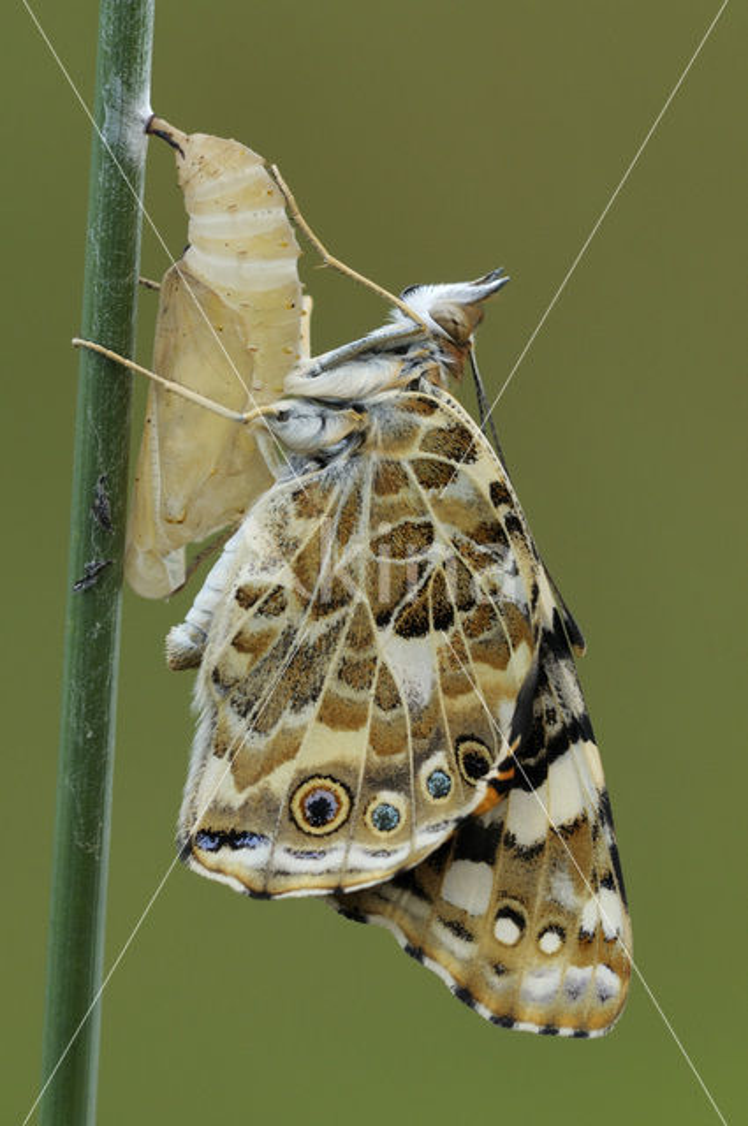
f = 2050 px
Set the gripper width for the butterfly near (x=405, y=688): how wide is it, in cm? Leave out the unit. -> 1.8
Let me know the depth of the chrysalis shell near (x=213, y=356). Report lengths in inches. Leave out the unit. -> 3.7
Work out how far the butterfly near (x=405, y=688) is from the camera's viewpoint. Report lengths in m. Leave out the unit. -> 0.093
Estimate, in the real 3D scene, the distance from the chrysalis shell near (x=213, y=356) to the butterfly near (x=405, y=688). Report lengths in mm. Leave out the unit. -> 17
